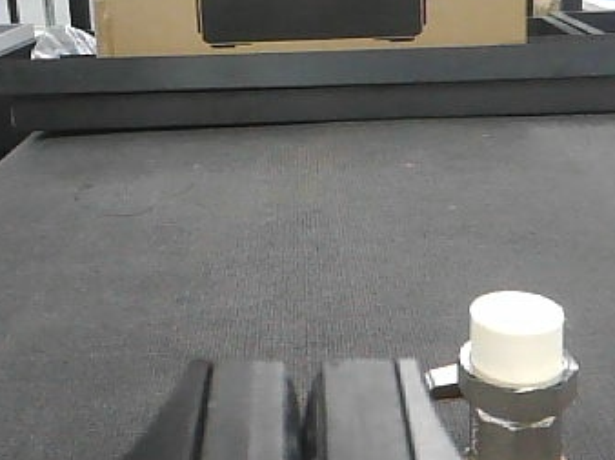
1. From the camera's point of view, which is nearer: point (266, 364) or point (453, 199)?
Point (266, 364).
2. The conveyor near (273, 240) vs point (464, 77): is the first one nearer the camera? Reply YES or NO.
YES.
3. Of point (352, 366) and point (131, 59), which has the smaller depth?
Point (352, 366).
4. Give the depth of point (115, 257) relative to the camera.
About 24.3 inches.
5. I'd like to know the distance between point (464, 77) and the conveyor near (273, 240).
About 14.9 inches.
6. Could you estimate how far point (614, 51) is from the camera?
About 35.8 inches.
